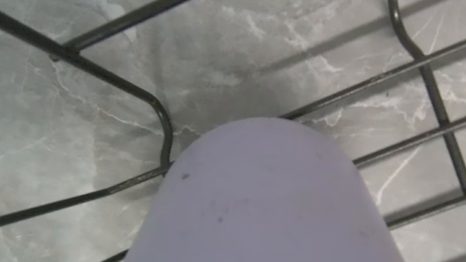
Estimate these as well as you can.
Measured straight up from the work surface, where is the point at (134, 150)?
Its height is 0.0 cm.
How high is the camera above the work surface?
It's 18.5 cm up.
